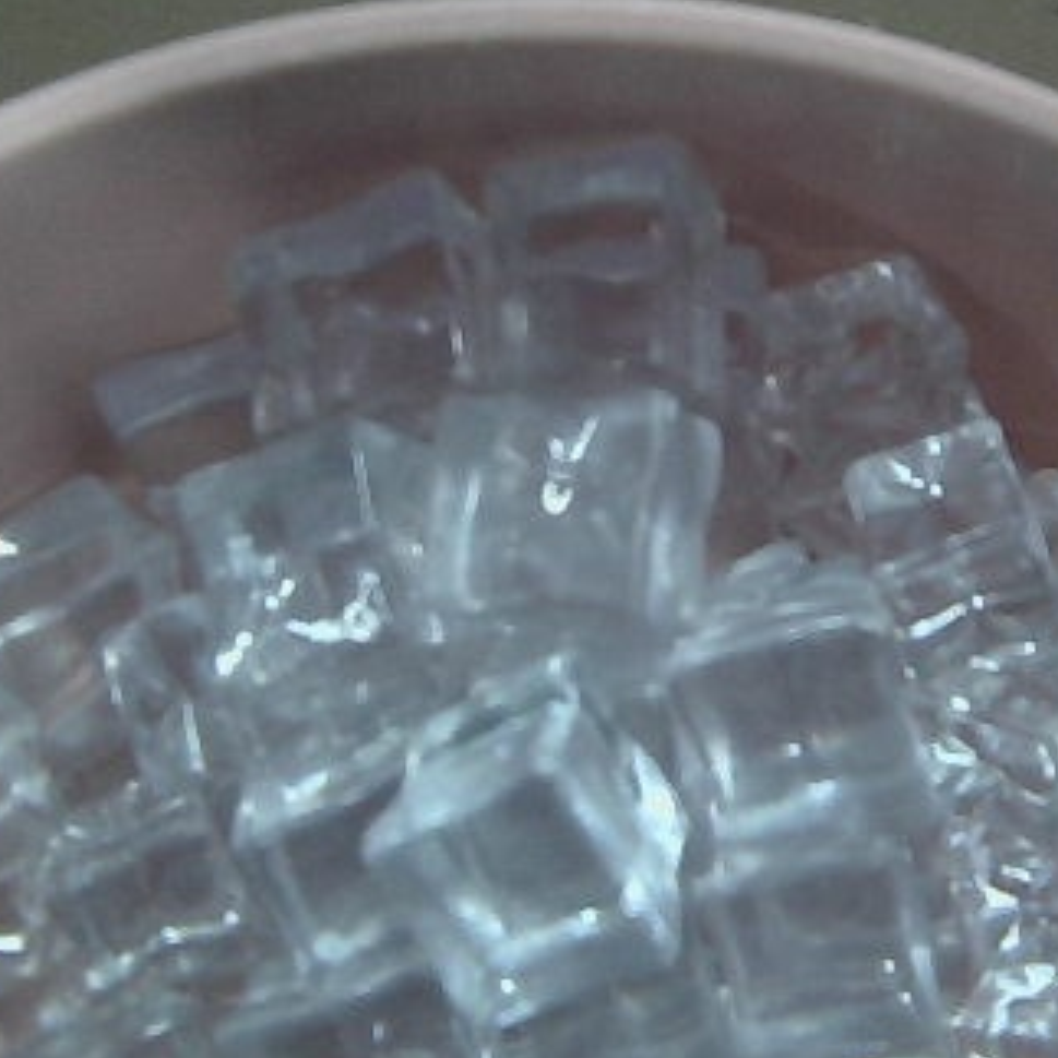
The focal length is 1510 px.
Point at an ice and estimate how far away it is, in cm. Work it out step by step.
Location: (361, 299)
Opposite edges: (347, 204), (384, 413)
Apparent size = sqrt((384 - 347)^2 + (413 - 204)^2) = 212 px
Real size: about 2.1 cm
Depth = focal length * real size / apparent size = 1510 * 2.1 / 212 = 15.0 cm
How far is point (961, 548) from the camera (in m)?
0.161
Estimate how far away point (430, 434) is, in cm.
15.0
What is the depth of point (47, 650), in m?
0.165
